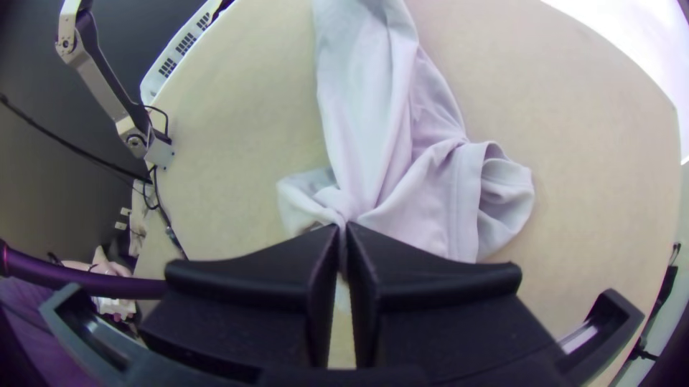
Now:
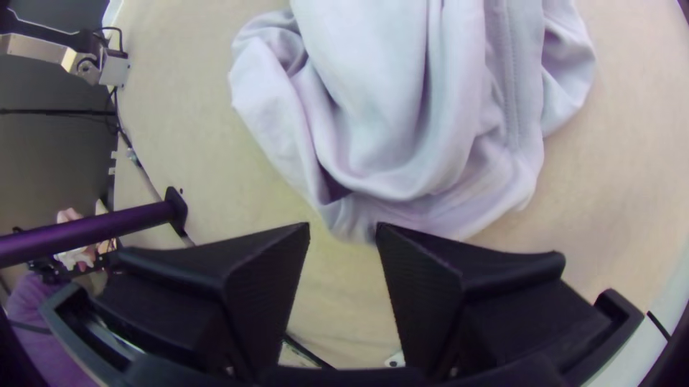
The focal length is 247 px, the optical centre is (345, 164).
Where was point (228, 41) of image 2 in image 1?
[275, 172]
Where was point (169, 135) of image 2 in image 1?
[215, 231]
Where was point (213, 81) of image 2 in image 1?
[261, 201]
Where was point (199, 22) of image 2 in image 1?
[248, 145]
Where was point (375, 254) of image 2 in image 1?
hidden
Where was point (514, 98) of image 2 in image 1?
[462, 240]
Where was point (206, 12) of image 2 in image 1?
[255, 138]
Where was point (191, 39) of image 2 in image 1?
[241, 158]
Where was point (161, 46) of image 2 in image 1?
[209, 151]
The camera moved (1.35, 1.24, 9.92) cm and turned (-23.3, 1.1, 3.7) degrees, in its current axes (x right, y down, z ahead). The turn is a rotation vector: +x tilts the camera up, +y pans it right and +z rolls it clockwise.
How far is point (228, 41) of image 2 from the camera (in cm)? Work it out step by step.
Match in image 1: (275, 172)
Lens distortion: too large to triangulate
Depth by eye ≈ 20.9 cm
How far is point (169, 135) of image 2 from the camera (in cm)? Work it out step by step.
Match in image 1: (215, 231)
Lens distortion: too large to triangulate
Depth by eye ≈ 25.0 cm
